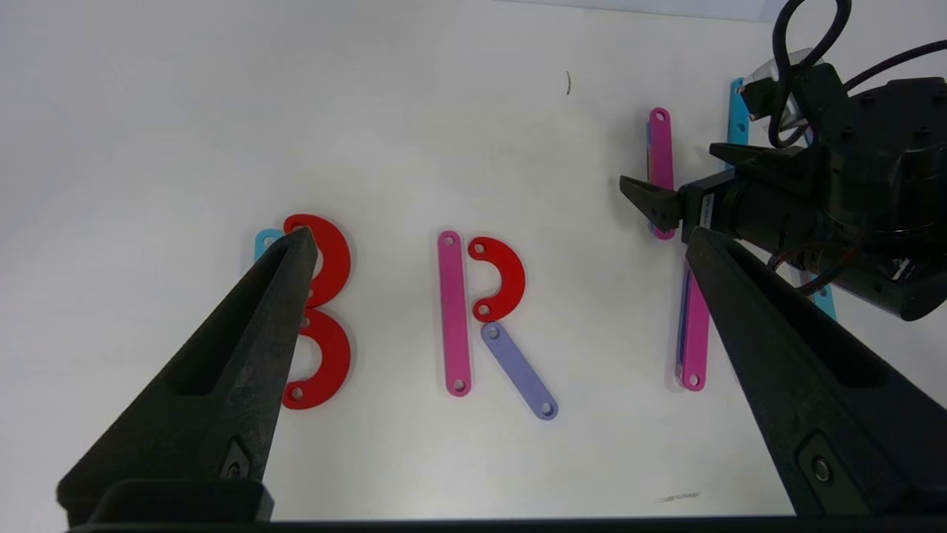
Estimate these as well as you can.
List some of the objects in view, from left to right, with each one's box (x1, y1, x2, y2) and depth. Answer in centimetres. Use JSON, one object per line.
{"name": "blue strip", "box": [254, 229, 284, 262], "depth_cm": 35.7}
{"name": "red curved piece", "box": [283, 309, 351, 409], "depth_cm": 34.8}
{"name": "red curved piece", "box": [284, 214, 351, 308], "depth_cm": 36.5}
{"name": "red curved piece", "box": [468, 237, 525, 323], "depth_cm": 38.0}
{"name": "purple strip", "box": [481, 322, 558, 420], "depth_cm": 36.9}
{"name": "blue strip", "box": [727, 78, 749, 145], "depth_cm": 47.6}
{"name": "blue strip", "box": [804, 128, 838, 321], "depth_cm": 43.4}

